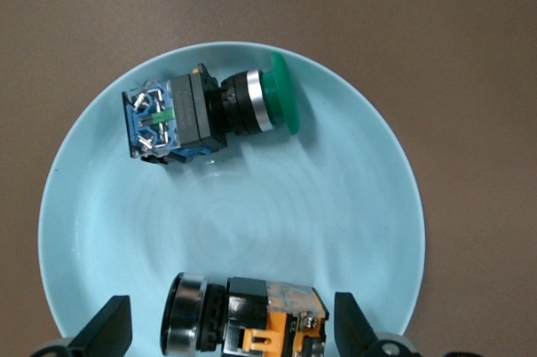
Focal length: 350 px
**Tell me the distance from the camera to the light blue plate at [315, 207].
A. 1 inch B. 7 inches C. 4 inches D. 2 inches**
B. 7 inches

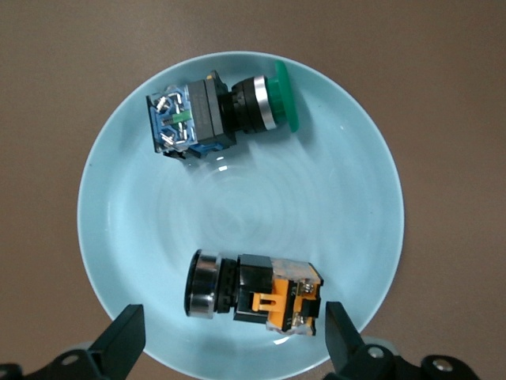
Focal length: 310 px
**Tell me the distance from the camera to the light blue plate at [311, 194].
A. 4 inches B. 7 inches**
B. 7 inches

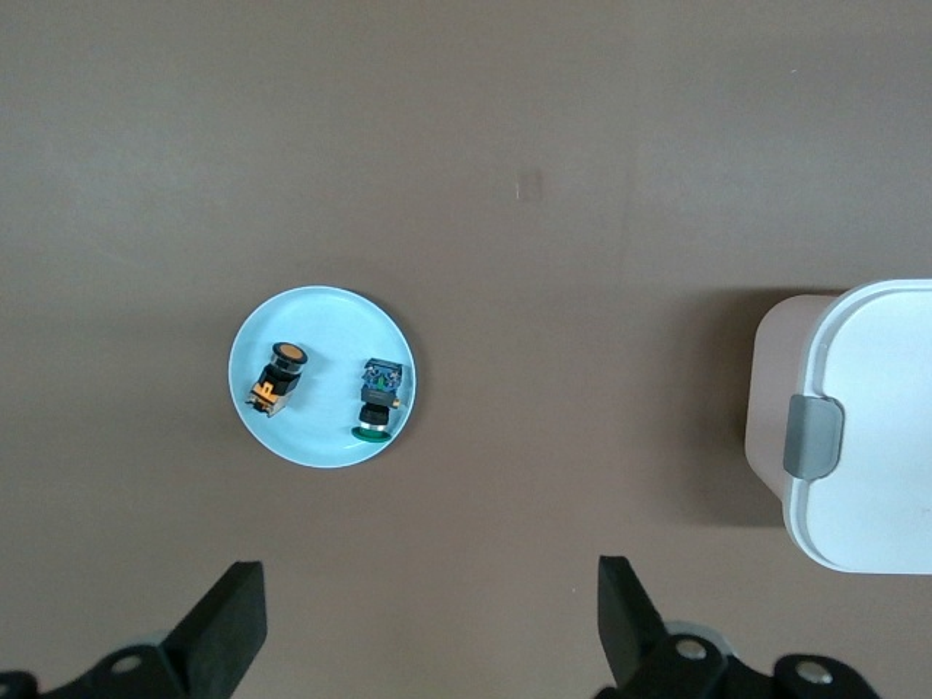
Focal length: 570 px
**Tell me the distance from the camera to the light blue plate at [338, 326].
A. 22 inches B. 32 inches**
A. 22 inches

